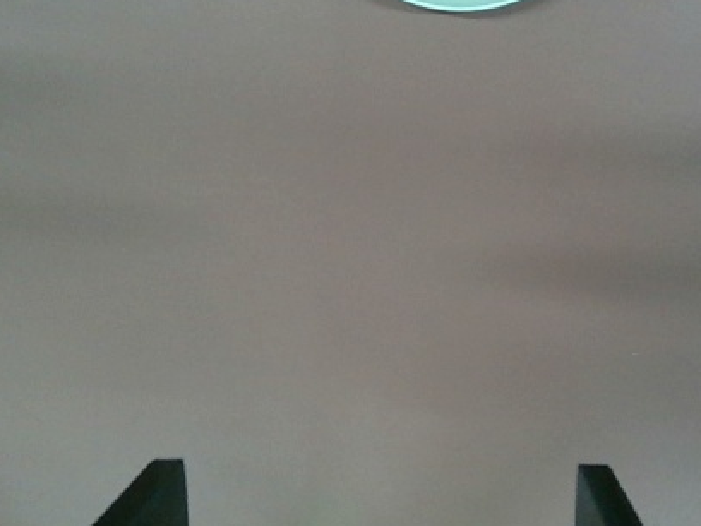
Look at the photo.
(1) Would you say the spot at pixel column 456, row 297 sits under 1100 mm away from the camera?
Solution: yep
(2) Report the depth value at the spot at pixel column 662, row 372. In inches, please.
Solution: 21.9 in
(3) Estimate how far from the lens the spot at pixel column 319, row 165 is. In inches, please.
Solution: 20.4 in
